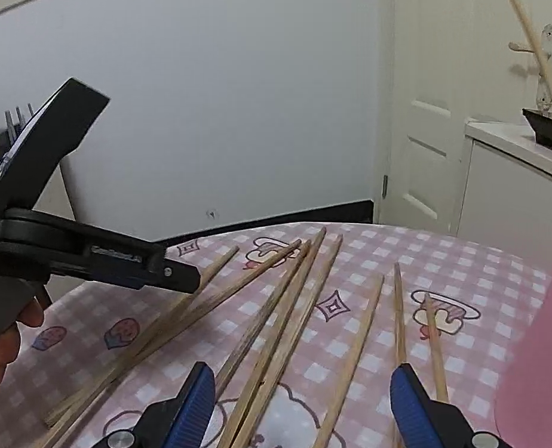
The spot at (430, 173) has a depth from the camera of 4.4 ft.
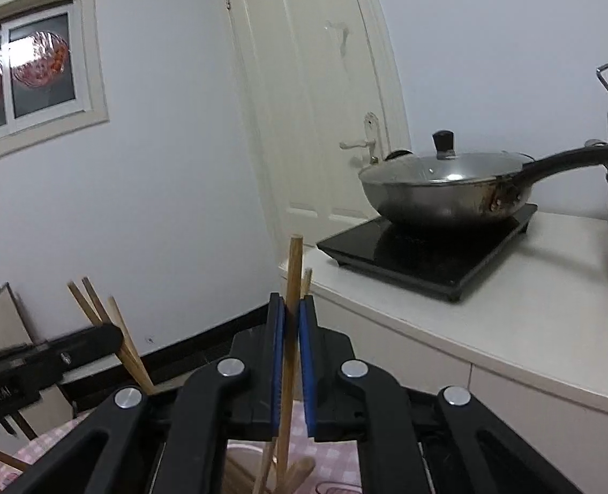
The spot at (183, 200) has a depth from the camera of 4.9 ft.
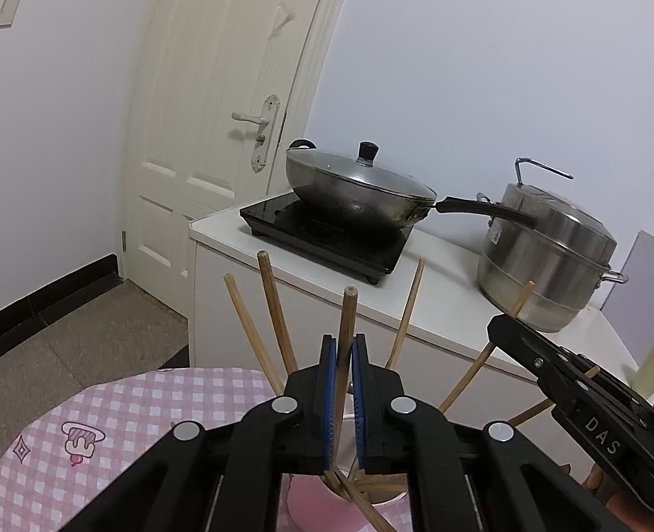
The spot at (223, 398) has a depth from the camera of 1.0 ft.
